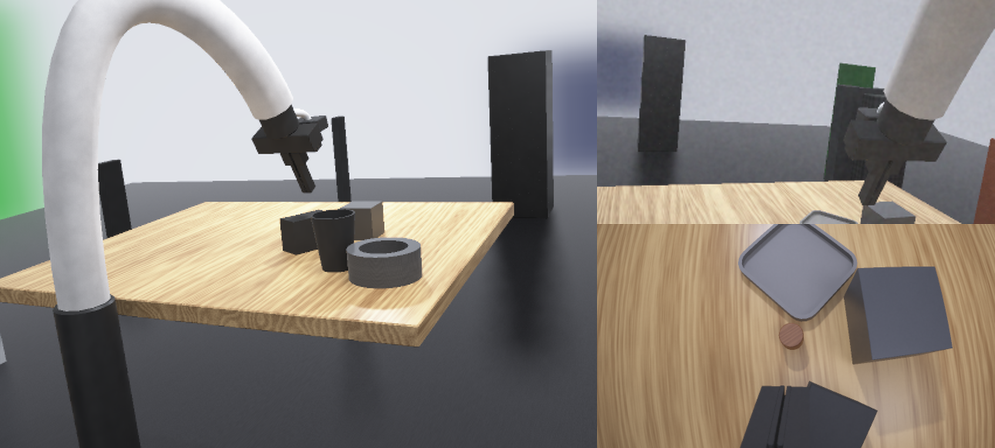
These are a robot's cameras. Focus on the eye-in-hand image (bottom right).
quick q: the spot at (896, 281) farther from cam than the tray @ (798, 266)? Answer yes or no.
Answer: No
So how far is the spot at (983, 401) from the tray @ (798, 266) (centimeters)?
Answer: Somewhere around 24.4cm.
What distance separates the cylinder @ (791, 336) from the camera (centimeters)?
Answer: Looks like 19.2cm.
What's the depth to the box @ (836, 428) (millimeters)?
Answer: 139mm, roughly.
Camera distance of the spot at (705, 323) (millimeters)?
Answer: It's roughly 218mm from the lens.
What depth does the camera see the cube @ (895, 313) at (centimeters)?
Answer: The depth is 14.9cm.
